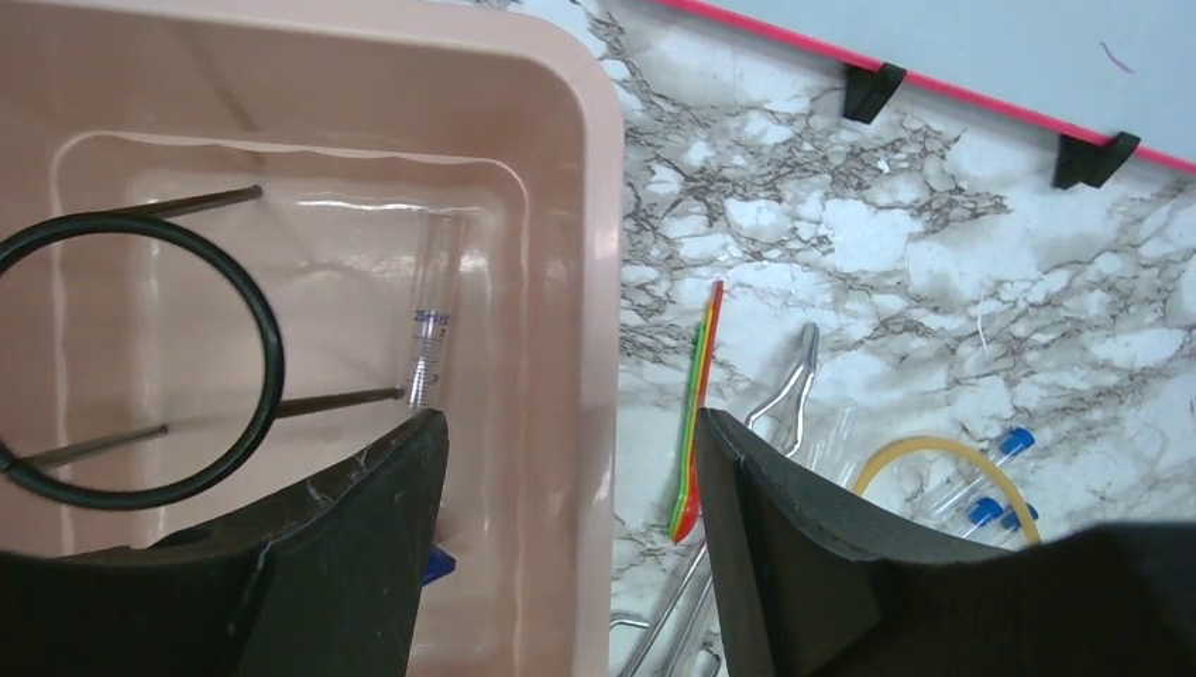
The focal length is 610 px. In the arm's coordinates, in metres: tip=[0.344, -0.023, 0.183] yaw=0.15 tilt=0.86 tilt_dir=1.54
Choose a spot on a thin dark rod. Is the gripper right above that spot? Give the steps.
Thin dark rod: pixel (181, 203)
Where the gripper would land: (519, 372)
Offset right in the picture ≈ -0.151 m
Offset up in the picture ≈ 0.079 m
Picture right, in the arm's axes = (cos(yaw), sin(yaw)) = (cos(0.15), sin(0.15)) = (0.989, 0.149)
Picture up, in the arm's axes = (-sin(yaw), cos(yaw)) = (-0.149, 0.989)
Move = offset right × picture right + offset up × picture up = -0.151 × (0.989, 0.149) + 0.079 × (-0.149, 0.989) = (-0.161, 0.056) m
Target = tip + move = (0.344, -0.023) + (-0.161, 0.056) = (0.183, 0.033) m
Length of the move = √((-0.161)² + 0.056²) = 0.170 m
Lined up (within 0.02 m)? 0.170 ≥ 0.02, so no
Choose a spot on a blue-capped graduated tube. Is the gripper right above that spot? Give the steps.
Blue-capped graduated tube: pixel (944, 501)
Where the gripper would land: (519, 372)
Offset right in the picture ≈ 0.259 m
Offset up in the picture ≈ -0.085 m
Picture right, in the arm's axes = (cos(yaw), sin(yaw)) = (cos(0.15), sin(0.15)) = (0.989, 0.149)
Picture up, in the arm's axes = (-sin(yaw), cos(yaw)) = (-0.149, 0.989)
Move = offset right × picture right + offset up × picture up = 0.259 × (0.989, 0.149) + (-0.085) × (-0.149, 0.989) = (0.269, -0.045) m
Target = tip + move = (0.344, -0.023) + (0.269, -0.045) = (0.613, -0.068) m
Length of the move = √(0.269² + (-0.045)²) = 0.273 m
Lined up (within 0.02 m)? 0.273 ≥ 0.02, so no
